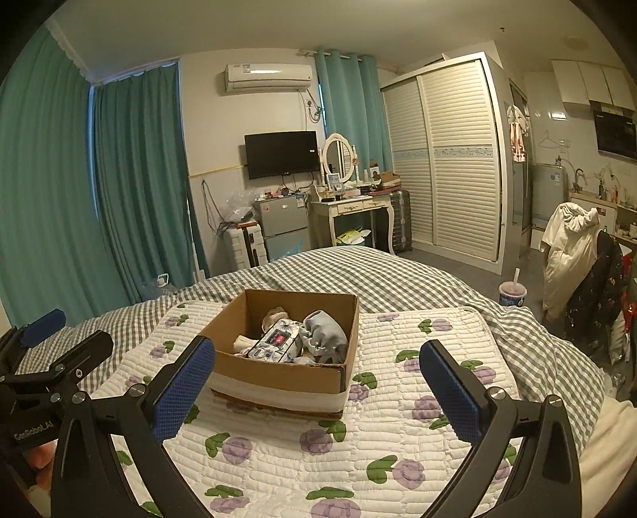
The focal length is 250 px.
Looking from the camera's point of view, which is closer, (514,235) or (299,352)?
(299,352)

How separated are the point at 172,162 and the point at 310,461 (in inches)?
93.55

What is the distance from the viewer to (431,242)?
253.6 cm

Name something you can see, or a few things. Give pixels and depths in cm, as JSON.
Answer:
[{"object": "white quilt", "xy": [382, 438], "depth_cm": 24.8}, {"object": "brown box", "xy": [279, 375], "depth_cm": 27.3}, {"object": "grey checked blanket", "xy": [398, 279], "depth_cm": 61.3}]

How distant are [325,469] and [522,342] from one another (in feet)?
1.27

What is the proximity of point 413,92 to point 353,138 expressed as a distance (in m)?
0.90

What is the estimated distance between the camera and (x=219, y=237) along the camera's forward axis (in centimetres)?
213.8

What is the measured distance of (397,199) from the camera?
7.961 feet

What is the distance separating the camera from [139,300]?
1.90 m

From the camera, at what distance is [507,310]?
412 mm

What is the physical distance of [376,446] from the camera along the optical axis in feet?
0.78

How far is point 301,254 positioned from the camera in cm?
88.2

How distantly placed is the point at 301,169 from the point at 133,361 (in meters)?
2.23

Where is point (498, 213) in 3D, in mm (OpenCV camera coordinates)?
(1583, -470, 1690)

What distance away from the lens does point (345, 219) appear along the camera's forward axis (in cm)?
246.5

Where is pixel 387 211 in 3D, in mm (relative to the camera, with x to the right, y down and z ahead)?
(718, -576, 2413)

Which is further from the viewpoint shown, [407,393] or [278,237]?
[278,237]

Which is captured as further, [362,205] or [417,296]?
[362,205]
